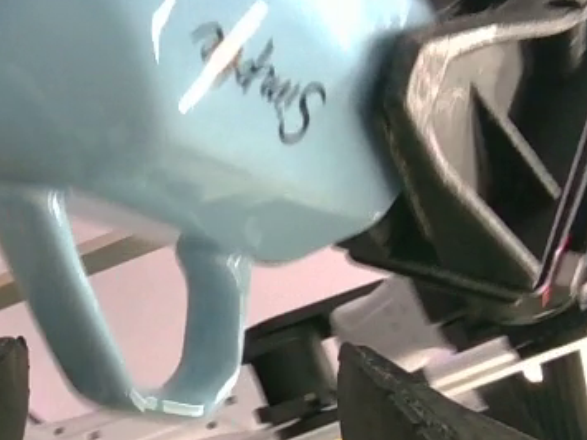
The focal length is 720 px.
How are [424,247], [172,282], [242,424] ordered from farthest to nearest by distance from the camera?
1. [172,282]
2. [242,424]
3. [424,247]

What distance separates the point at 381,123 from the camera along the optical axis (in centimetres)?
13.5

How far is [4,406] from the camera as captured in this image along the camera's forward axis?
0.114 metres

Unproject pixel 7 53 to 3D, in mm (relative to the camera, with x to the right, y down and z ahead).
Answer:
(-32, -18, 76)

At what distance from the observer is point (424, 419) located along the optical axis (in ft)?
0.319

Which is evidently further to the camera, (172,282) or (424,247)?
(172,282)

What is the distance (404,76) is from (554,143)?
79 mm

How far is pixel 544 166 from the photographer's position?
0.191 metres

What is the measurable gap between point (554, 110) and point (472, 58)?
0.053 m

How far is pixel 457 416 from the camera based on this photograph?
0.100 metres

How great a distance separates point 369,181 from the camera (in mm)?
139

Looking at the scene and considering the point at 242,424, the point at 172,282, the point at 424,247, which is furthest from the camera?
the point at 172,282

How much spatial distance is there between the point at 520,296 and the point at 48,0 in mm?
140

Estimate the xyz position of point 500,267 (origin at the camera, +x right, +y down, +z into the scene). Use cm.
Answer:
(4.7, 1.1, 17.3)

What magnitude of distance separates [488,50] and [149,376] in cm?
75.9

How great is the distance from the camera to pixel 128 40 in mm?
80

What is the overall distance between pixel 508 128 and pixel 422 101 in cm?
4.4

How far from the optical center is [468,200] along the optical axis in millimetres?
157

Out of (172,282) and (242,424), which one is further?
(172,282)

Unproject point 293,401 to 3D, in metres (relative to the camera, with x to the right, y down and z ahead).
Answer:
(-0.001, 0.140, 0.549)

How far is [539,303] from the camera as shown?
190 mm

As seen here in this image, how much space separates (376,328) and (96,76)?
16.86 inches
